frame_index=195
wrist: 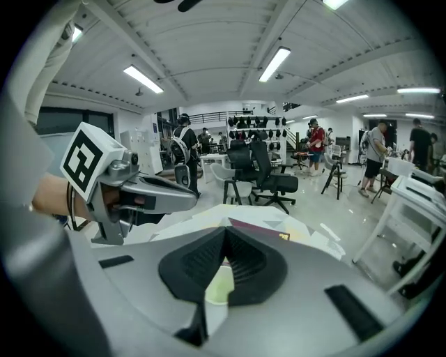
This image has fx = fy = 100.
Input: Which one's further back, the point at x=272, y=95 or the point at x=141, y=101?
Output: Of the point at x=272, y=95 and the point at x=141, y=101, the more remote from the camera is the point at x=272, y=95.
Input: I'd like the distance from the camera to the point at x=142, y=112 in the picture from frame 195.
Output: The point at x=142, y=112 in the picture from frame 195 appears at a camera distance of 3.05 meters.
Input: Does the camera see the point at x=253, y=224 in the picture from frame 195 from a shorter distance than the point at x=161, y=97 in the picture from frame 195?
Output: yes
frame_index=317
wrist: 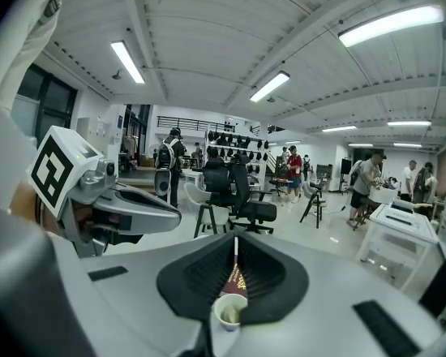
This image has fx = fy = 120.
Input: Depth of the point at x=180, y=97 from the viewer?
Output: The camera depth at the point at x=180, y=97 is 3.28 meters.
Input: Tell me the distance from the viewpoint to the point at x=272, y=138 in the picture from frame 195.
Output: The camera is separated from the point at x=272, y=138 in the picture from frame 195 by 3.34 meters.
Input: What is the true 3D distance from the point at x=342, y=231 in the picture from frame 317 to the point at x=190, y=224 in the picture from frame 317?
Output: In the real scene, the point at x=342, y=231 in the picture from frame 317 and the point at x=190, y=224 in the picture from frame 317 are separated by 2.71 meters, point to point.
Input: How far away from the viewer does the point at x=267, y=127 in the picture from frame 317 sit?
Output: The point at x=267, y=127 in the picture from frame 317 appears at a camera distance of 4.05 meters.
